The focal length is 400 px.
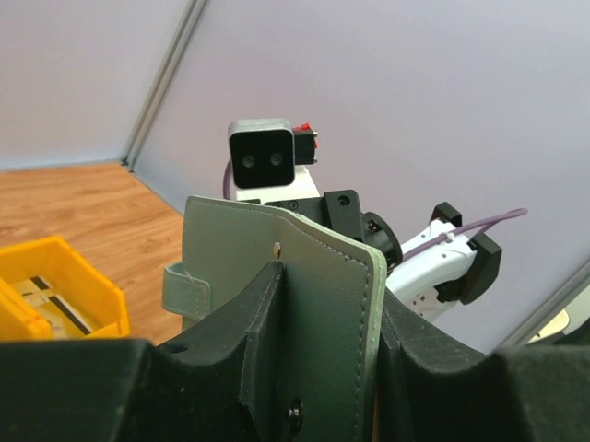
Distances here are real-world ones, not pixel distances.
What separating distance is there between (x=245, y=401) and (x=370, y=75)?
843 millimetres

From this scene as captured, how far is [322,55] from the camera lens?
0.864 metres

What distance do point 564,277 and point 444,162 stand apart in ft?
1.113

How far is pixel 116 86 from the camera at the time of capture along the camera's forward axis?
3.009 ft

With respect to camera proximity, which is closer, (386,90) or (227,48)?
(386,90)

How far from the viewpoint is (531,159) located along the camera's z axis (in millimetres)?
744

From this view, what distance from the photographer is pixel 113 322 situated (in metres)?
0.596

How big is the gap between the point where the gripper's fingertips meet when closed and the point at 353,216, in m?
0.096

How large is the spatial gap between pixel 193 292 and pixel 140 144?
3.245 ft

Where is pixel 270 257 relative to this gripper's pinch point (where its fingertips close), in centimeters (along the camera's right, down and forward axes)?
(-2.1, -0.7, 0.0)

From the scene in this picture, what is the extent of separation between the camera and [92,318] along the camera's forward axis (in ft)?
1.993

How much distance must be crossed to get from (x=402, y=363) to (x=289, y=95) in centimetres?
89.1

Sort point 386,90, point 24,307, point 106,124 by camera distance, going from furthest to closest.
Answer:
point 106,124
point 386,90
point 24,307

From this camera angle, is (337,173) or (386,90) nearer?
(386,90)

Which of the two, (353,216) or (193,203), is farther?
(353,216)

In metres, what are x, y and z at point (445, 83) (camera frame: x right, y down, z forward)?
(0.303, -0.277, 0.777)

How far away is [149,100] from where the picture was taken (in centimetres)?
102.6

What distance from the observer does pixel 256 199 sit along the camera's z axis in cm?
26.0

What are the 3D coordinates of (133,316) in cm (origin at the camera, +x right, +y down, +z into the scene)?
(-26.4, 15.7, 67.2)

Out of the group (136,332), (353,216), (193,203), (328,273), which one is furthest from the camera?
(136,332)

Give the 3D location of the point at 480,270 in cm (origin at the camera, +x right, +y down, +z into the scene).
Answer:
(21.9, 5.8, 45.1)

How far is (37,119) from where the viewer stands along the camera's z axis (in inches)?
31.82

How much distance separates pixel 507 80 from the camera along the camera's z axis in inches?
28.89

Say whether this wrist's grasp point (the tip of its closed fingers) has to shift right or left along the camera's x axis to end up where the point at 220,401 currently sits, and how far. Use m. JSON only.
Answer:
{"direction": "left", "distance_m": 0.024}

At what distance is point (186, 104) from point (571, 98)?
846 mm

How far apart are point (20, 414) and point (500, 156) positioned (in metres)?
0.863

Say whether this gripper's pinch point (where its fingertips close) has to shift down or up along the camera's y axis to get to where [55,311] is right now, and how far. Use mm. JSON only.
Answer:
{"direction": "down", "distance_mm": 109}
